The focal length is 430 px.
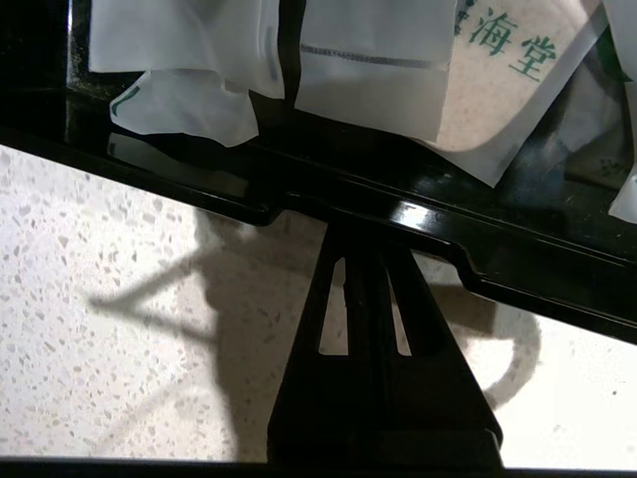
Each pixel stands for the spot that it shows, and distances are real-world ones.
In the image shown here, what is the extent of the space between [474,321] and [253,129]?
0.100 meters

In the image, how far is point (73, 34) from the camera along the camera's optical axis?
0.446ft

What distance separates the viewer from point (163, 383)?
18.6 centimetres

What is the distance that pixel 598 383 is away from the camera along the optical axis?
15.4 cm

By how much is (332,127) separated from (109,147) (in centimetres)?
6.4

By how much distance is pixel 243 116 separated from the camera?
0.427 ft

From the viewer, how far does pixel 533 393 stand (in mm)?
159

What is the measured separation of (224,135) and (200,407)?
0.121 m

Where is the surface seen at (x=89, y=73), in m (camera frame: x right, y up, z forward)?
(-0.073, 0.053, 0.138)

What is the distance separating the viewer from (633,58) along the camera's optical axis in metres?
0.101

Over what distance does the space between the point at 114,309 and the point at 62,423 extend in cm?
7.7

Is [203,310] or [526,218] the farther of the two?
[203,310]

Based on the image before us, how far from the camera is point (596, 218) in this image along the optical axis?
0.129 meters

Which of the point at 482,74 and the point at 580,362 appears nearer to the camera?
the point at 482,74

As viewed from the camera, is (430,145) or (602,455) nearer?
(430,145)

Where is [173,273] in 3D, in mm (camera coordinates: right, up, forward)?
(-55, -13, 165)

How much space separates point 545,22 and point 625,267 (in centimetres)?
7.5

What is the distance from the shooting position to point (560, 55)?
0.370 feet

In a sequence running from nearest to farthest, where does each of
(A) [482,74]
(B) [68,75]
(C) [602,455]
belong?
(A) [482,74], (B) [68,75], (C) [602,455]

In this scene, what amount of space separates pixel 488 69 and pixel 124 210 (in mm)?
130

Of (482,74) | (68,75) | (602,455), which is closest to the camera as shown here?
(482,74)

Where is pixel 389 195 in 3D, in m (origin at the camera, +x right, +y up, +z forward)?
(0.022, 0.014, 0.134)

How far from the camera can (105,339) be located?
0.597 feet
